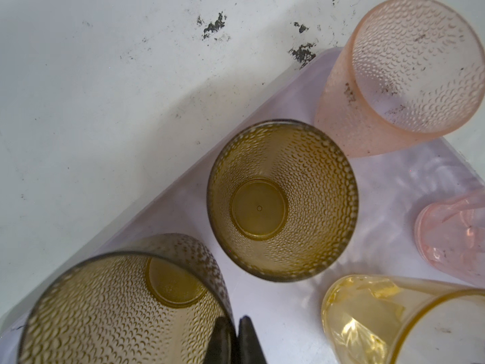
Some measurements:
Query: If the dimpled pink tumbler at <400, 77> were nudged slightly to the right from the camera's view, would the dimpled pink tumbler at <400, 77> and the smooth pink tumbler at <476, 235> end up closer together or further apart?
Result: closer together
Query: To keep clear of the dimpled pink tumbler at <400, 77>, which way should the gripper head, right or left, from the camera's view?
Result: left
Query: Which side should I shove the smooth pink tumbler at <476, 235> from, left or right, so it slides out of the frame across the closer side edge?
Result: left
